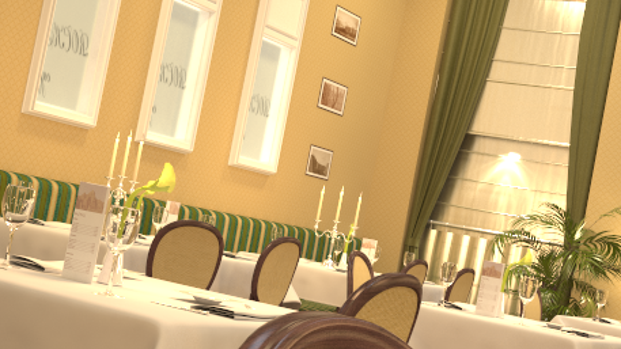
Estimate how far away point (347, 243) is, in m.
9.65
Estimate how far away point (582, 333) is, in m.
5.90
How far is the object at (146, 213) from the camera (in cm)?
723.7
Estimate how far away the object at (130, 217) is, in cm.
345.0
